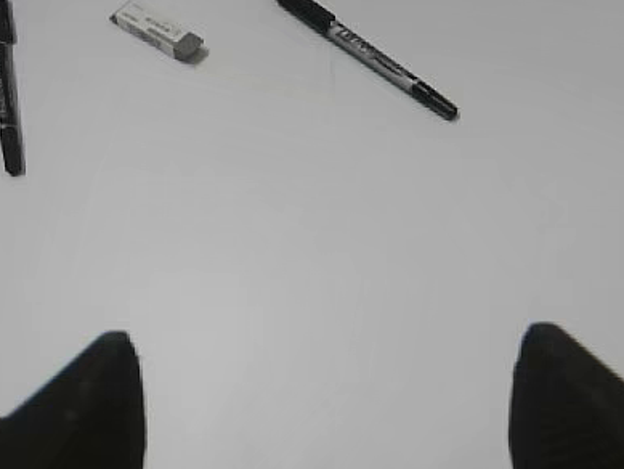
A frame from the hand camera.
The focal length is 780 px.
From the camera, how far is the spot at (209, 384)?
It's about 35.6 cm away.
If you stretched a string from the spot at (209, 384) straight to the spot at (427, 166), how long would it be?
I get 15.6 cm.
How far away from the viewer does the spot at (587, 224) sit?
The camera is 38.6 cm from the spot at (587, 224).
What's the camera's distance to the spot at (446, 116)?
42.1 cm from the camera.
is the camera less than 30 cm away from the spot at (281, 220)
No
